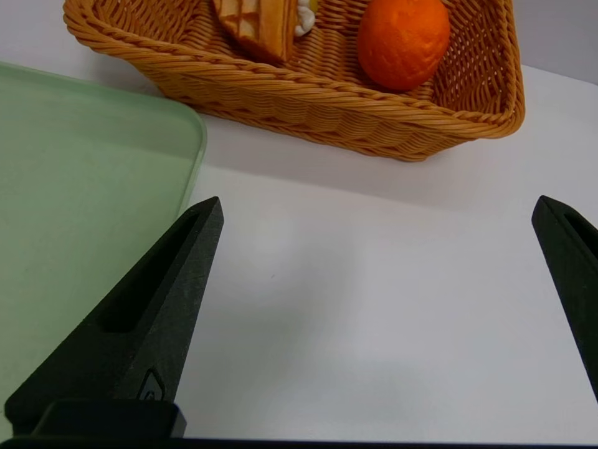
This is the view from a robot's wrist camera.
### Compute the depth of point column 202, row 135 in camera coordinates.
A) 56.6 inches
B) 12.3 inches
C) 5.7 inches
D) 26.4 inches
B)

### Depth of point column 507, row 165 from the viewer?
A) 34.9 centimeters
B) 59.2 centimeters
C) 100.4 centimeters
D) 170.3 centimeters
A)

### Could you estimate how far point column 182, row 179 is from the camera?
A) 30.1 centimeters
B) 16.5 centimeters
A)

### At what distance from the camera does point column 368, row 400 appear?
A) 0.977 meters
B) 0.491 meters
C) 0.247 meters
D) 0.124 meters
C)

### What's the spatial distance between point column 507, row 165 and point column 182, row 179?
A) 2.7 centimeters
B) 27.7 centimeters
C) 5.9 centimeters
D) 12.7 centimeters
B)

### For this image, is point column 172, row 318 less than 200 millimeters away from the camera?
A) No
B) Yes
B)

